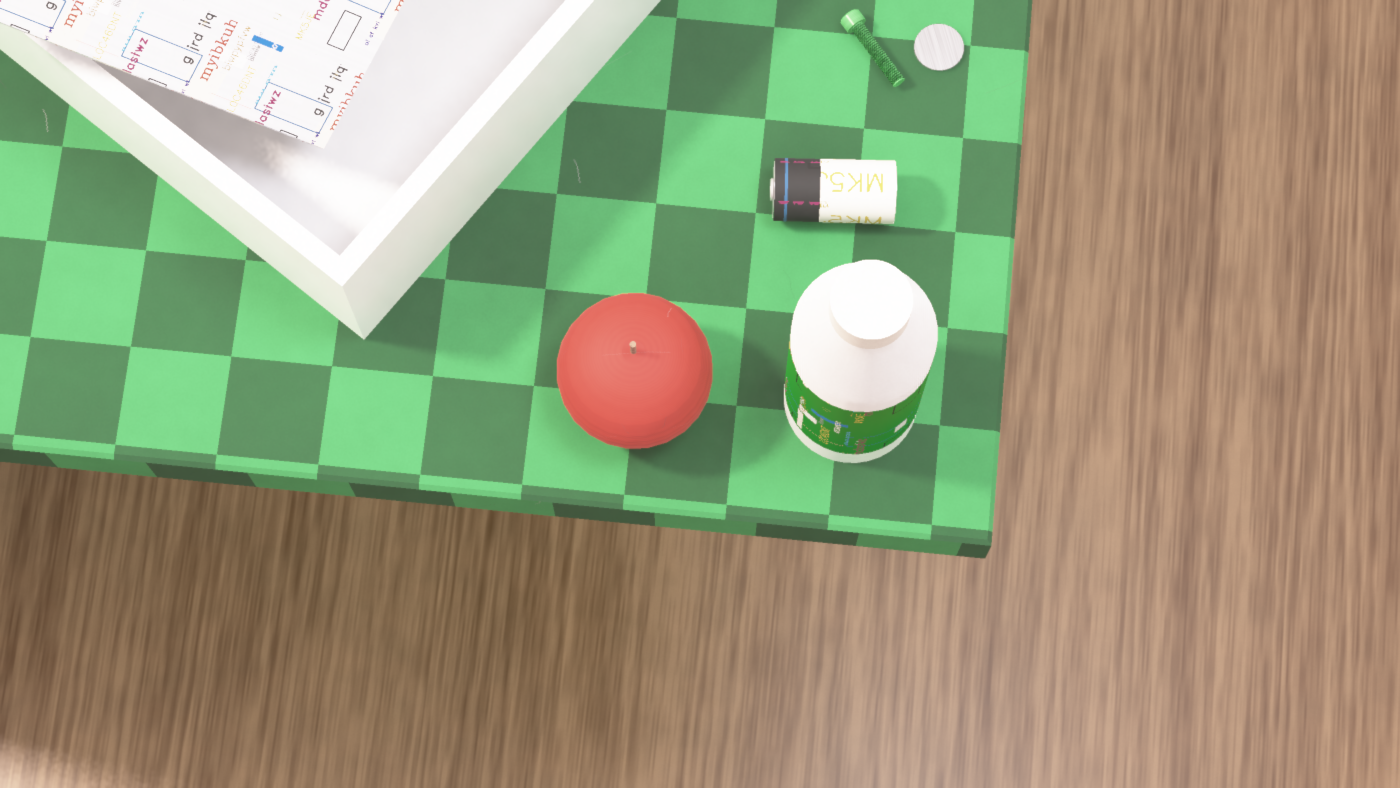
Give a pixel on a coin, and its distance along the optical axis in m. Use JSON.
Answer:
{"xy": [938, 47], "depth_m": 1.190}

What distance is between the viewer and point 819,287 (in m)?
1.05

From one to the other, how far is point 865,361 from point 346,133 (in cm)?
27.0

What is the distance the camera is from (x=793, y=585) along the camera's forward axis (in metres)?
1.92

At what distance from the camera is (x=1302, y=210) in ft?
6.54

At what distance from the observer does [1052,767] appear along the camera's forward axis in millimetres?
1892

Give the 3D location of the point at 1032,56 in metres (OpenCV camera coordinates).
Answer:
(0.238, -0.242, 2.023)

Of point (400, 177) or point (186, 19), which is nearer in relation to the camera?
point (186, 19)

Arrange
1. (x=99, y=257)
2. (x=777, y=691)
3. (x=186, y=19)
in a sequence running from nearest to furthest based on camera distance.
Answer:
(x=186, y=19) → (x=99, y=257) → (x=777, y=691)

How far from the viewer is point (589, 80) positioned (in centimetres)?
118.7

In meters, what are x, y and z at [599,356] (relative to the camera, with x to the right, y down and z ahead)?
(-0.039, -0.015, 1.100)

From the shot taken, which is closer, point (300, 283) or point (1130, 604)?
point (300, 283)

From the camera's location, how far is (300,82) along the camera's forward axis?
43.70 inches

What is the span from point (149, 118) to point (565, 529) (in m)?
0.86

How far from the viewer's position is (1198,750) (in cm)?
189.6

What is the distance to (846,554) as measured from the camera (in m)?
1.93

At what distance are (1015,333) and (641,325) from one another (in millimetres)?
901

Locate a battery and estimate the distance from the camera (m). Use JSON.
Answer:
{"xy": [834, 190], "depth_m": 1.149}

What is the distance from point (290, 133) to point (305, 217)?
5.7cm
